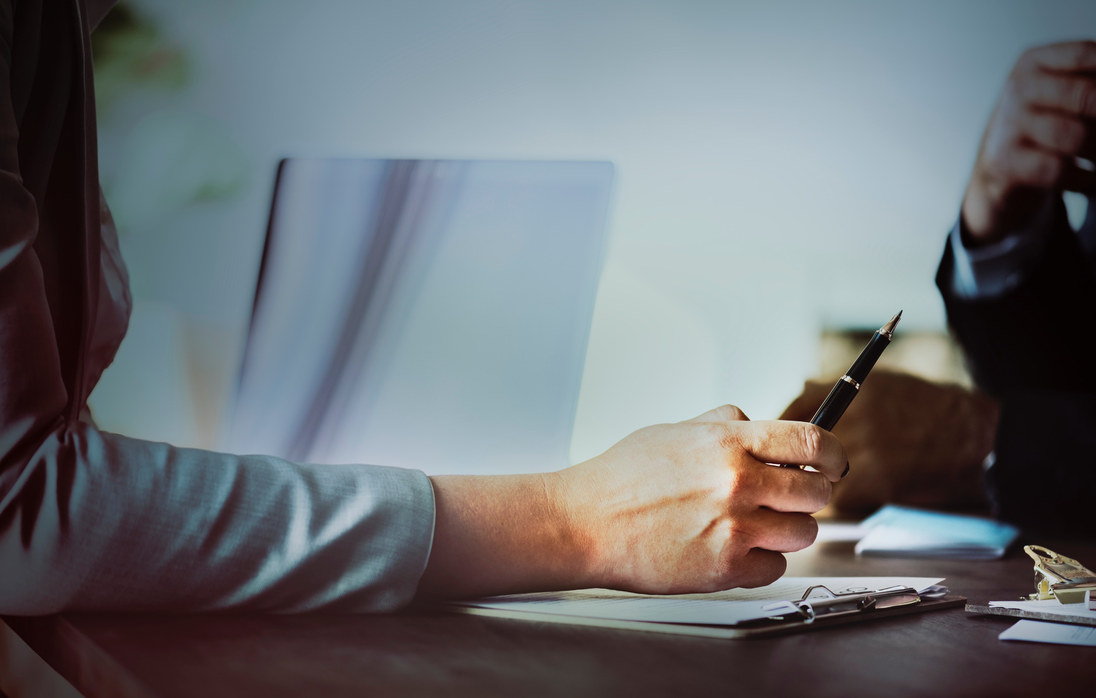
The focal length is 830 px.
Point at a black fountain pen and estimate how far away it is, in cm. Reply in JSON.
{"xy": [854, 380], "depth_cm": 39.7}
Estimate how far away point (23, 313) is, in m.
0.31
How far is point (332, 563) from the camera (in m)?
0.33
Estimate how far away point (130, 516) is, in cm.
30.9
